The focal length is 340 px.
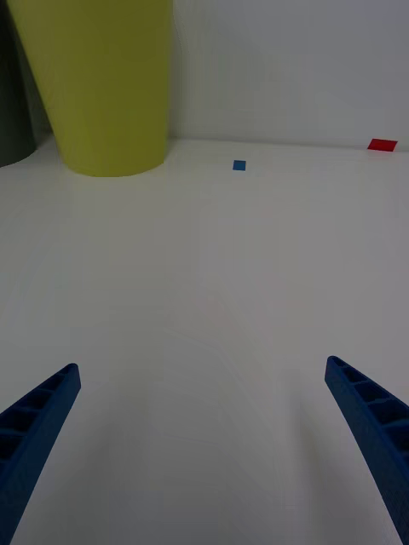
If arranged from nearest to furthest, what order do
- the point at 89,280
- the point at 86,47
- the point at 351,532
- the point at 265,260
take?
the point at 351,532 < the point at 89,280 < the point at 265,260 < the point at 86,47

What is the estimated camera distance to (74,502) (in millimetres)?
170

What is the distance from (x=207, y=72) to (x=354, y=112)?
25.0cm

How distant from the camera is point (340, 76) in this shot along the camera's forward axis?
514mm

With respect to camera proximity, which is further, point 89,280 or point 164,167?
point 164,167

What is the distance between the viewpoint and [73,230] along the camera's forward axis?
14.23 inches

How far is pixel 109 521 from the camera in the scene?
16.5cm

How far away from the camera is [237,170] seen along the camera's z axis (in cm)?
49.5

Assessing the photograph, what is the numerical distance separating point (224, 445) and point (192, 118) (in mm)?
530

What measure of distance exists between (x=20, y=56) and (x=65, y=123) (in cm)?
15.7

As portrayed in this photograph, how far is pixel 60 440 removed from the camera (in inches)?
7.62

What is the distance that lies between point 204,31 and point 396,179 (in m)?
0.359

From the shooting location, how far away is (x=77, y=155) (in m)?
0.453

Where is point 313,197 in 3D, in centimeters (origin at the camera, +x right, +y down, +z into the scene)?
(14.6, -10.1, 43.6)

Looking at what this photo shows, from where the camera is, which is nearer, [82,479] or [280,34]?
[82,479]

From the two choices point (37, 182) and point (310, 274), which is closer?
point (310, 274)

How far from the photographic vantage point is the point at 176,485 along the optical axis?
0.178m

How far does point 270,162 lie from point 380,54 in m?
0.220

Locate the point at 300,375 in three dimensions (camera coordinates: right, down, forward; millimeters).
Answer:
(69, 70, 232)

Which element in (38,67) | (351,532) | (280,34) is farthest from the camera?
(280,34)

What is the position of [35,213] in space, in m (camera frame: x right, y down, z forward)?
(-0.193, -0.072, 0.388)

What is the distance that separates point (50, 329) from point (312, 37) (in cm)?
53.0

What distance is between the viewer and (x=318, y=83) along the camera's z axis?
52.3cm
